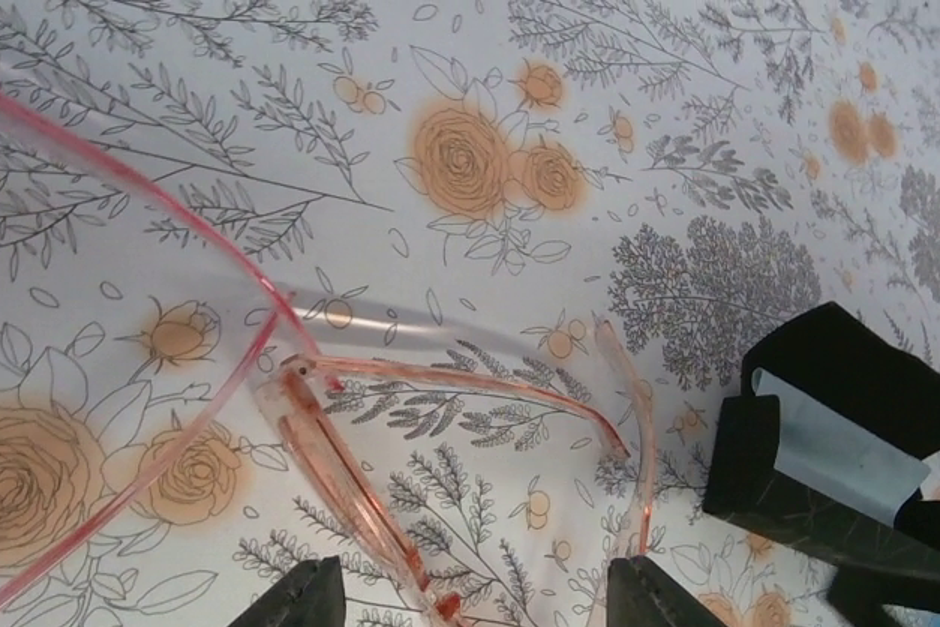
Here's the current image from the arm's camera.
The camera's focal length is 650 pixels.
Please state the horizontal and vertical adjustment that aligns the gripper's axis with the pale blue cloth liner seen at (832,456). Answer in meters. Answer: right 0.176 meters / down 0.105 meters
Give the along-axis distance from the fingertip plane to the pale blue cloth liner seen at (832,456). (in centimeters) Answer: 19.6 centimeters
